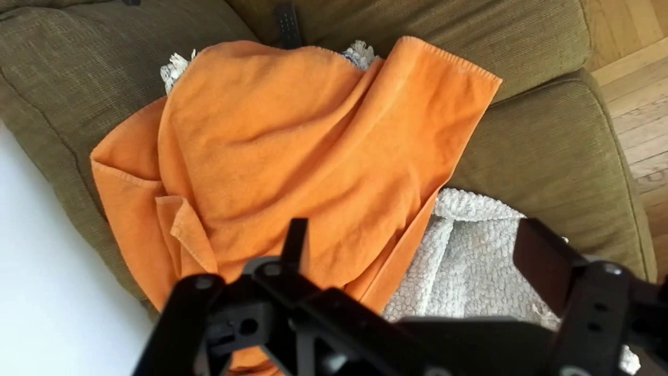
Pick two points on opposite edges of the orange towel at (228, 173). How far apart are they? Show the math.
Physical span: about 64.7 cm
Edge pixels: (91, 172), (451, 175)
Span in pixels = sqrt((451 - 91)^2 + (175 - 172)^2) = 360 px
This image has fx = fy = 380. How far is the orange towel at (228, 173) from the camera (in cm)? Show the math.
Distance = focal length * physical span / span in pixels = 380 * 64.7 / 360 = 68.3 cm
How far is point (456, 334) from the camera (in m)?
0.090
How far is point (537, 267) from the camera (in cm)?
14.1
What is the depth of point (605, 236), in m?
0.816
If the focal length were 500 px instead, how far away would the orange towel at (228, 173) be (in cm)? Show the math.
Distance = focal length * physical span / span in pixels = 500 * 64.7 / 360 = 89.9 cm
